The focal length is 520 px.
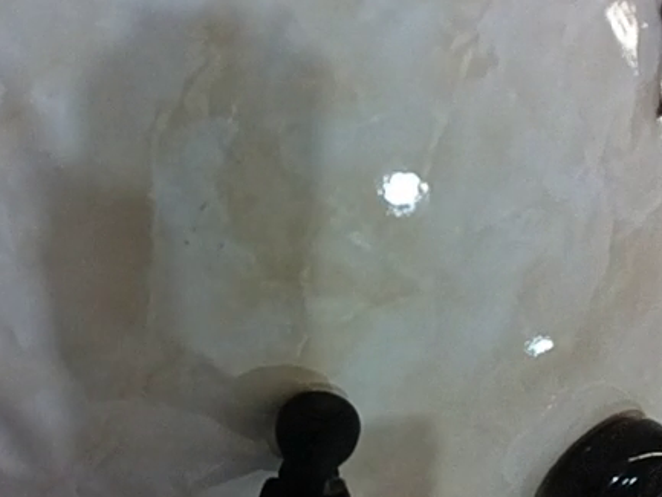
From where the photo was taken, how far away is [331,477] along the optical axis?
0.091 m

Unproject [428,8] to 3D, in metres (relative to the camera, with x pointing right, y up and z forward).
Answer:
(0.016, 0.039, 0.079)

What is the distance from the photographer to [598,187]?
0.103m

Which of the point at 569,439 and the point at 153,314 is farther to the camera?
the point at 569,439

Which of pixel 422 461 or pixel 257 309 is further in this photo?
pixel 422 461

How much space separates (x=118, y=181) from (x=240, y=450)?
61 mm

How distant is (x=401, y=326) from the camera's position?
0.101 m

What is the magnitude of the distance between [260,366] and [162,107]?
5.0cm

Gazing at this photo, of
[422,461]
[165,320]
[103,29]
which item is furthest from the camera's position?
[422,461]

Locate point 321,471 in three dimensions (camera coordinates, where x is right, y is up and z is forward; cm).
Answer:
(-0.1, -4.2, 9.2)

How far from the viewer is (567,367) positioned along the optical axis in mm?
122

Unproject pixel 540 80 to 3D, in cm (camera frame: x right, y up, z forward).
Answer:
(4.0, 3.1, 8.9)

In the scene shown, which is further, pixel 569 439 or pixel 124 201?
pixel 569 439

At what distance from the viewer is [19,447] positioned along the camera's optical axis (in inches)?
3.48

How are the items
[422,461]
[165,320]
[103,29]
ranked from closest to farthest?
[103,29], [165,320], [422,461]

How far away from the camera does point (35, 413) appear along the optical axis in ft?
0.284

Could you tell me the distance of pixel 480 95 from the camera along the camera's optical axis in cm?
8.7

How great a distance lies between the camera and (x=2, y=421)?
0.279 ft

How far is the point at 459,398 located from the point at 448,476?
27mm

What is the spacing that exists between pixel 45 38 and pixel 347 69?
0.047 meters

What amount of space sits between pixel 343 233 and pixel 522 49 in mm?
47

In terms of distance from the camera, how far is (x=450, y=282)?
10.0 centimetres
